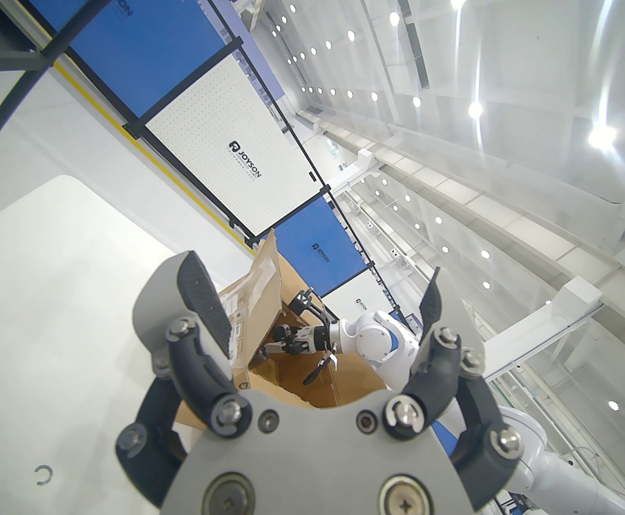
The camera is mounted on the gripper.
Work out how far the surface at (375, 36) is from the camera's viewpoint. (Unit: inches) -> 219.1 inches.
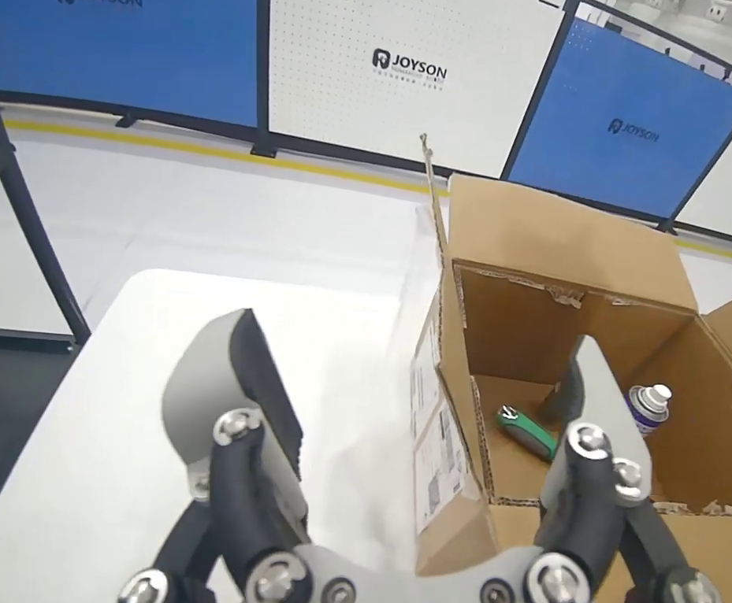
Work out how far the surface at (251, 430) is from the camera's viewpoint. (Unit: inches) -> 3.3 inches.
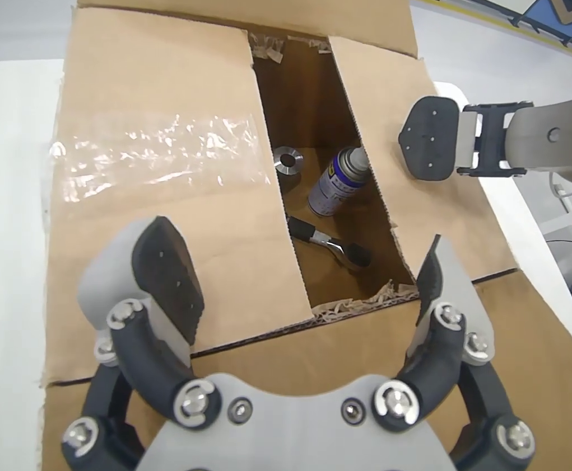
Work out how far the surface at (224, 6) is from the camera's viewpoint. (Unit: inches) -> 7.7 inches.
